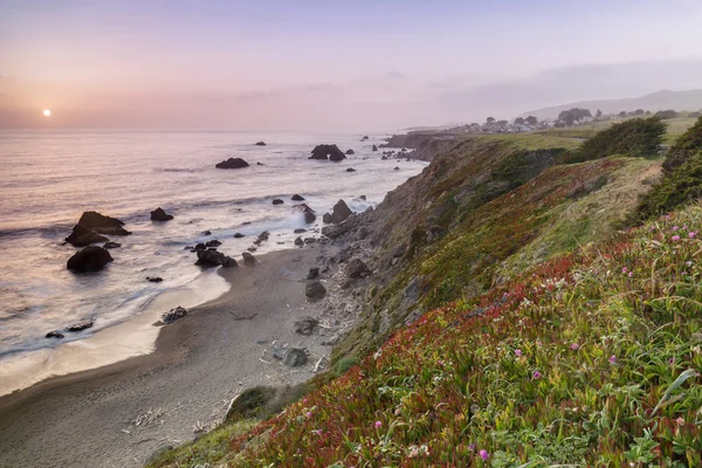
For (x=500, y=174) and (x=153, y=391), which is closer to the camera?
(x=153, y=391)

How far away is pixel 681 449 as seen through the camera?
240 centimetres

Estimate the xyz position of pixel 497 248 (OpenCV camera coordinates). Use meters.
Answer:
(6.31, 0.63, 15.14)

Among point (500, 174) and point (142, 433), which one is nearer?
point (142, 433)

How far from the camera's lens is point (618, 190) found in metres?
12.9

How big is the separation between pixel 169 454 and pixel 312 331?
13020 millimetres

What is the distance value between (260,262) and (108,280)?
15145 mm

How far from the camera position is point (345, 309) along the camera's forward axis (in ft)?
86.6

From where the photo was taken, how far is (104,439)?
16.7m

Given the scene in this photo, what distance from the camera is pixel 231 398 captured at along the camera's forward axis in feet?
61.0

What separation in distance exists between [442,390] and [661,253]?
3.78 meters

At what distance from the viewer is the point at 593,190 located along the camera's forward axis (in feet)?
53.1

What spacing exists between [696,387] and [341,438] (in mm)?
3559

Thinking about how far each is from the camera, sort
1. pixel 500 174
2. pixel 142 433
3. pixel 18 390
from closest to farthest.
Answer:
pixel 142 433 → pixel 18 390 → pixel 500 174

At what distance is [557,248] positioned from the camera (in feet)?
37.6

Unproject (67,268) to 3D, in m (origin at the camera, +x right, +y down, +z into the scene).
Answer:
(-31.31, 3.81, 38.91)

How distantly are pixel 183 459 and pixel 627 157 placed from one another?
941 inches

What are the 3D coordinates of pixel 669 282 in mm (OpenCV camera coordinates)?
(3755, 572, 4152)

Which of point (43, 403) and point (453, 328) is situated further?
point (43, 403)

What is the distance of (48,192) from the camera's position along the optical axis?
79.4 meters

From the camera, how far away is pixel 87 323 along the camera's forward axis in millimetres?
27250

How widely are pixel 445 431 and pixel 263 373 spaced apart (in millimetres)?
18996

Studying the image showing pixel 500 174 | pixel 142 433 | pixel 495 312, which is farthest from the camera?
pixel 500 174
